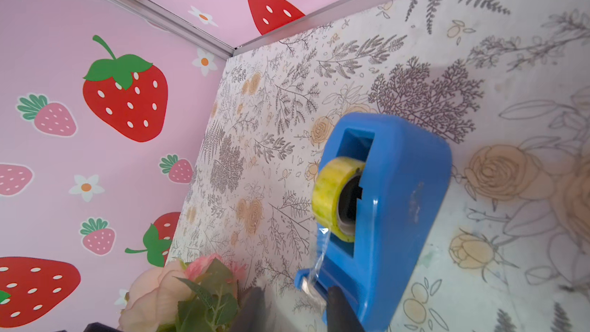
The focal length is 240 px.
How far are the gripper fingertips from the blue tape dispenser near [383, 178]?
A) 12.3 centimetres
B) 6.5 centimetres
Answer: B
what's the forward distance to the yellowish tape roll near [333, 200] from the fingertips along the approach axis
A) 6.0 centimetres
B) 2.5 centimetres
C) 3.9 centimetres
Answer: C
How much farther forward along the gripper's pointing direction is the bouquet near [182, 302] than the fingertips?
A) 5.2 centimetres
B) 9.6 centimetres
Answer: B
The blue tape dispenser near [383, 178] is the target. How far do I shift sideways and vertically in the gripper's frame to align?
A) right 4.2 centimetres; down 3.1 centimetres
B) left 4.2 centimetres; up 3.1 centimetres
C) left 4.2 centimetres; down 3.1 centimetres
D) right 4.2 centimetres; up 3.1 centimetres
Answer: D
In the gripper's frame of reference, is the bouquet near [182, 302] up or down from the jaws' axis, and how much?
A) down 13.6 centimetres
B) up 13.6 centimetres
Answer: A
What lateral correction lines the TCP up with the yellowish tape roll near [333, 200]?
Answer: Right 1.8 centimetres
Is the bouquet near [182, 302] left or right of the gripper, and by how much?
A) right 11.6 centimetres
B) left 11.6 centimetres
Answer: B
